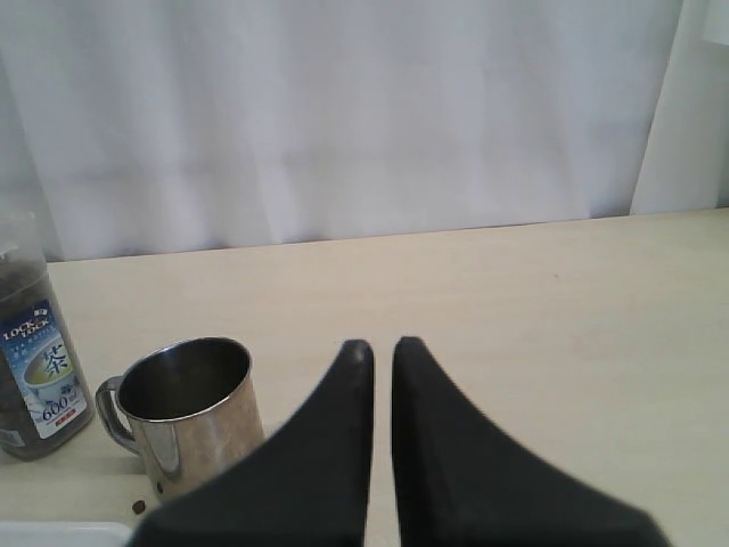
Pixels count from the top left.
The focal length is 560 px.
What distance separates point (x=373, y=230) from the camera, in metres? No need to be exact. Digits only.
0.71
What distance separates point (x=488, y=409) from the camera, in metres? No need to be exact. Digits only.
0.42
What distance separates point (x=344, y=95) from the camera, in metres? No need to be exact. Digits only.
0.64
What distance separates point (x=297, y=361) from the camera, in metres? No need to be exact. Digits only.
0.49
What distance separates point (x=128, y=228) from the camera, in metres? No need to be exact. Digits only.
0.72
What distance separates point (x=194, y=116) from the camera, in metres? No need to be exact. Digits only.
0.65
